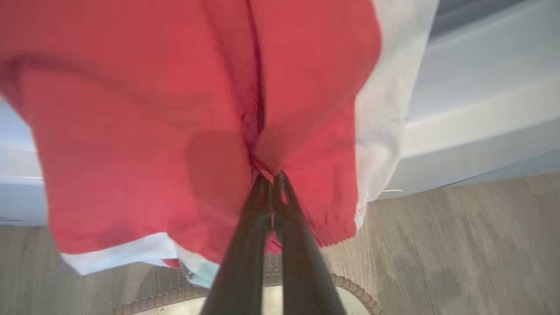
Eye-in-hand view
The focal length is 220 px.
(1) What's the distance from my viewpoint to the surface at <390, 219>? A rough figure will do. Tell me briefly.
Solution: About 40 cm.
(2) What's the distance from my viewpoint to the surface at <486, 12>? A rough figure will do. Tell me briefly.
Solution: About 6 cm.
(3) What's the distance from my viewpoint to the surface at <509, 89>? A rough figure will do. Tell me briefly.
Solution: About 10 cm.
